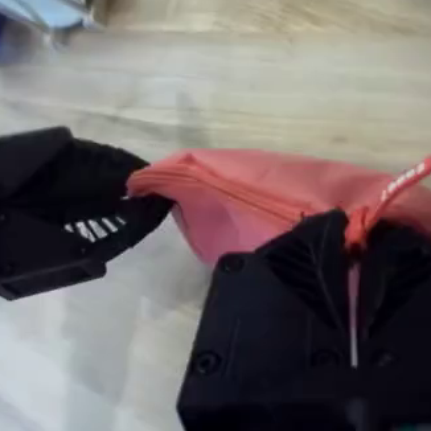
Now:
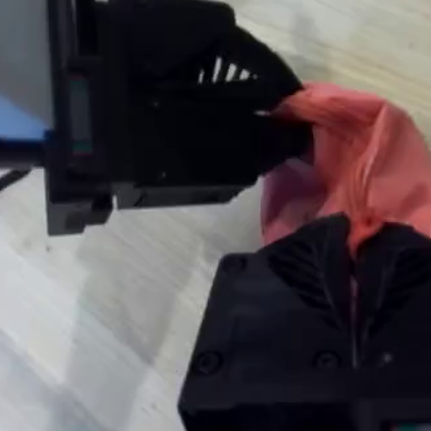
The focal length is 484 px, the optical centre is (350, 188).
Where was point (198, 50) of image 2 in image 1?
[27, 157]
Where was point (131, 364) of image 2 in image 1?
[107, 406]
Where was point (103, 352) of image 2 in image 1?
[88, 403]
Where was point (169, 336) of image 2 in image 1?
[128, 376]
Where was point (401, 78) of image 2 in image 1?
[249, 116]
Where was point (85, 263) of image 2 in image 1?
[67, 337]
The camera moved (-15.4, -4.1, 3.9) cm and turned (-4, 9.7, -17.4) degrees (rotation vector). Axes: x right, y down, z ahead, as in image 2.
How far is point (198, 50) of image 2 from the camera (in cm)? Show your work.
Same point in image 1: (27, 157)
Lens distortion: small
Without the rotation = (27, 157) rotated by (4, -9.7, 17.4) degrees = (-78, -8)
Disparity in x = -78 - 198 = -276 px
Pixels from centre = -78 - 350 = -428 px
Depth = (focal length × move right - pixels from centre × move ahead) / disparity = (484 × (-15.4) - (-428) × 3.9) / (-276) = (-7453.6 - (-1669.2)) / (-276) = -5784.4 / (-276) = 21.0 cm
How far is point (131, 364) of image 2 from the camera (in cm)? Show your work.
Same point in image 1: (107, 406)
Lens distortion: small
Without the rotation = (107, 406) rotated by (4, -9.7, 17.4) degrees = (-54, 288)
Disparity in x = -54 - 131 = -185 px
Pixels from centre = -54 - 350 = -404 px
Depth = (focal length × move right - pixels from centre × move ahead) / disparity = (484 × (-15.4) - (-404) × 3.9) / (-185) = (-7453.6 - (-1575.6)) / (-185) = -5878 / (-185) = 31.8 cm
